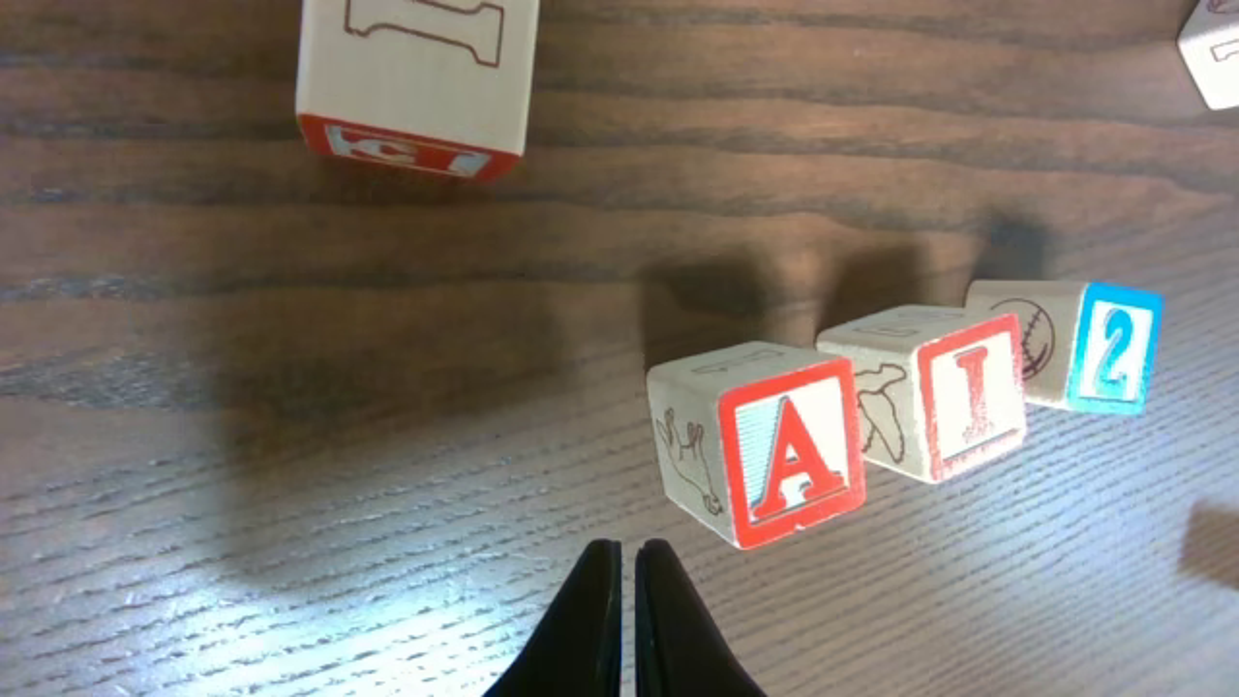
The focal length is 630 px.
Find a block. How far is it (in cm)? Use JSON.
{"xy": [750, 399], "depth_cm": 10.8}
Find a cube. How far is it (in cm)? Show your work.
Pixel: (1090, 322)
Edges: (1056, 407), (1066, 282)
Span in pixels = √((1066 - 1056)² + (407 - 282)²) = 125 px
True span ≈ 2.8 cm
Distance = focal length · true span / span in pixels = 630 · 2.8 / 125 = 14.1 cm
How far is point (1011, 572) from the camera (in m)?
0.185
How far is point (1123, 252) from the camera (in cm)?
18.9
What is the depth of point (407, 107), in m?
0.083
